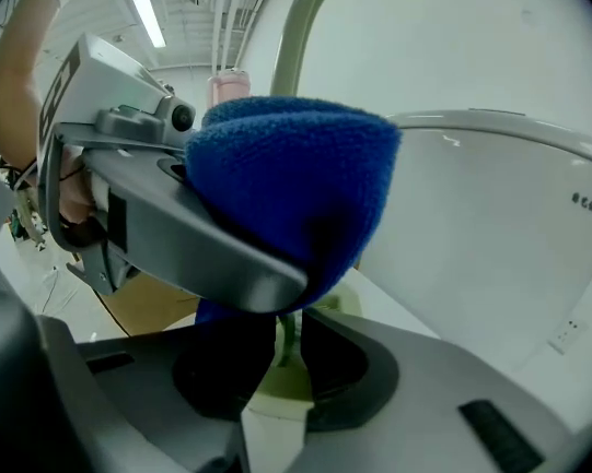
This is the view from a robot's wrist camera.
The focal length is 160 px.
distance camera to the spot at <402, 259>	263 mm.
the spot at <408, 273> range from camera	254 mm.
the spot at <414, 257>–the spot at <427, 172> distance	135 mm.
